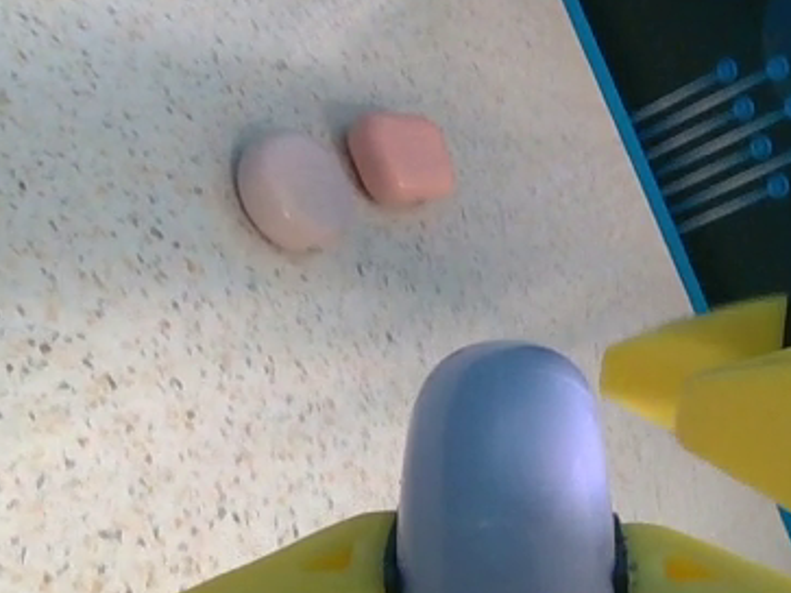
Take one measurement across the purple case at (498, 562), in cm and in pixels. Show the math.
Physical span ≈ 1.9 cm
Edges: (397, 562), (615, 562)
Span in pixels = 615 - 397 = 218 px
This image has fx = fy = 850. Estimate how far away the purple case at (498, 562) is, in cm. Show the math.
Depth = focal length * physical span / span in pixels = 850 * 1.9 / 218 = 7.4 cm
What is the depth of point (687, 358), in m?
0.262
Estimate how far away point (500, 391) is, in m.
0.079
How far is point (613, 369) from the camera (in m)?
0.260
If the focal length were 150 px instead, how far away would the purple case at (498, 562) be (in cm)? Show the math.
Depth = focal length * physical span / span in pixels = 150 * 1.9 / 218 = 1.3 cm
